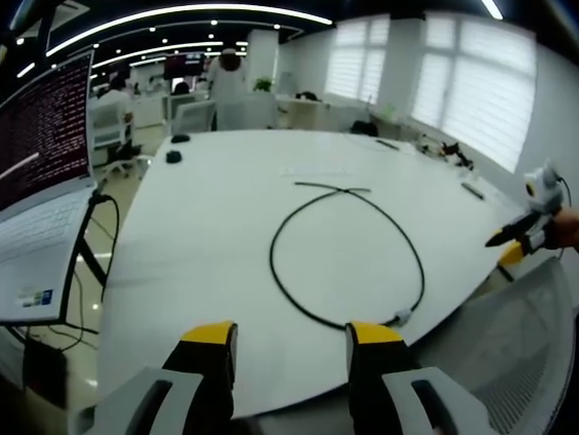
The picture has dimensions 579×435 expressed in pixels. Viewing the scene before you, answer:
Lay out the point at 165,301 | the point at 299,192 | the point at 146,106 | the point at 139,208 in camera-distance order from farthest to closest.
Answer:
the point at 146,106 > the point at 299,192 > the point at 139,208 > the point at 165,301

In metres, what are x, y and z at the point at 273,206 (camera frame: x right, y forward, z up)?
(-0.039, 0.516, 0.026)

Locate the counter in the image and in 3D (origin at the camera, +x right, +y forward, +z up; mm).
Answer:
(196, 245), at (-177, 383, -52)

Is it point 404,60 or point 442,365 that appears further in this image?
point 404,60

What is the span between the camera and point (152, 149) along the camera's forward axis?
9.248 ft

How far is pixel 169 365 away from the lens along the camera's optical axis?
5.9 centimetres

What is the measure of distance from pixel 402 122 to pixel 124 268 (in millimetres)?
2864

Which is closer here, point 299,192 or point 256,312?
point 256,312

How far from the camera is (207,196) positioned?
523 mm

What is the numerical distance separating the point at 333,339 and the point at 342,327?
24 millimetres

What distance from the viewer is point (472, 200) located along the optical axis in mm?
801

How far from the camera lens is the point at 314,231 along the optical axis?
46.0 centimetres

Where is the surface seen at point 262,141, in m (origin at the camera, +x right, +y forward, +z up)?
(-0.122, 0.949, 0.350)

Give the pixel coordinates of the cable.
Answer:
[337,191]

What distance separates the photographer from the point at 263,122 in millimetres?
1387

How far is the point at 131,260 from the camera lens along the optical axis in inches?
12.80

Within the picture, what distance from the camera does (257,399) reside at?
0.187m

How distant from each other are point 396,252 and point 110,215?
2.339 metres

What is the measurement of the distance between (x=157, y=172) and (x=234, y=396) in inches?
26.43
